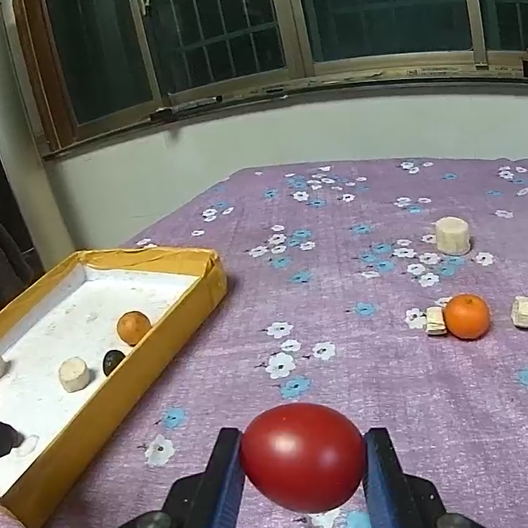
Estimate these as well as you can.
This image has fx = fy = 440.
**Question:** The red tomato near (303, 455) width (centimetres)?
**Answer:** 3.0

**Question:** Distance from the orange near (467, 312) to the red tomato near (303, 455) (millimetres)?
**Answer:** 236

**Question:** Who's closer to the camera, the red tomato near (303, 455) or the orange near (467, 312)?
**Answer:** red tomato

